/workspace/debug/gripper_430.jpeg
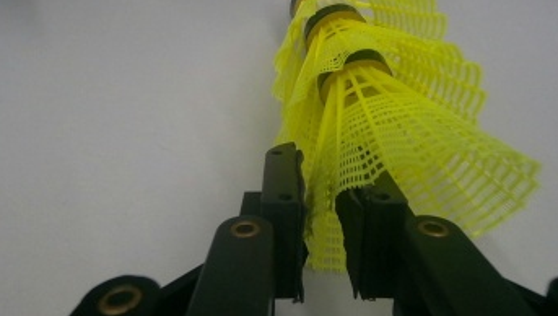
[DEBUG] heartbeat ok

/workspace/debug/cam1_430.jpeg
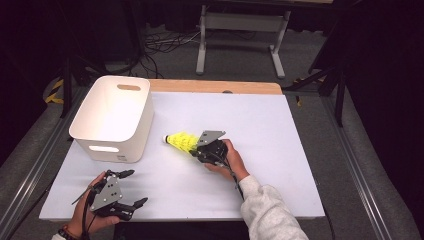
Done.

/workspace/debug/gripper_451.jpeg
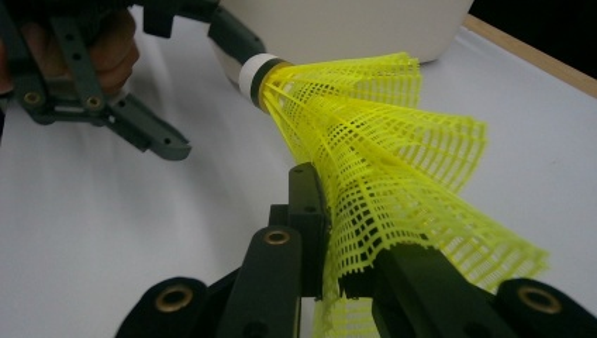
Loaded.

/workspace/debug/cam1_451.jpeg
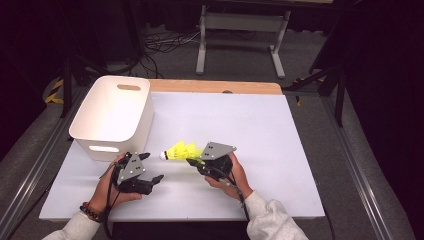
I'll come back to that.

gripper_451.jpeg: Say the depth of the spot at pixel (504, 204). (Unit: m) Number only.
0.207
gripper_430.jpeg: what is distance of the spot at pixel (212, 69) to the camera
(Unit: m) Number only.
0.160
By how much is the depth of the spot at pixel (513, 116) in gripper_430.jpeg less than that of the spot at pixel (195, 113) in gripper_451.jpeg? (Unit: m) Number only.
0.080
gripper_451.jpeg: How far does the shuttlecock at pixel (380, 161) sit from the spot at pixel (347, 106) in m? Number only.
0.031
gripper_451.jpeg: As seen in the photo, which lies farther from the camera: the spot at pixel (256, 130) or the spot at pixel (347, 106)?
spot at pixel (256, 130)
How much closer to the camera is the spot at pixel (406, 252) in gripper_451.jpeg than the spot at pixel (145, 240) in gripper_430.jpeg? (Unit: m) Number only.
0.051
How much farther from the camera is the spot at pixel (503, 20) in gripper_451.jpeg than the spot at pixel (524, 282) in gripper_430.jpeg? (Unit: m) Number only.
1.094
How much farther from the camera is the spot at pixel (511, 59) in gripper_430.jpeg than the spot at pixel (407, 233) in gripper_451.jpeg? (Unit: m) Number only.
0.109
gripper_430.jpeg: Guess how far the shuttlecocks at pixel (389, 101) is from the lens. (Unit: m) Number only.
0.085
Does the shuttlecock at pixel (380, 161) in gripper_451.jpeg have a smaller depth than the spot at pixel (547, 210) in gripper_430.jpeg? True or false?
true
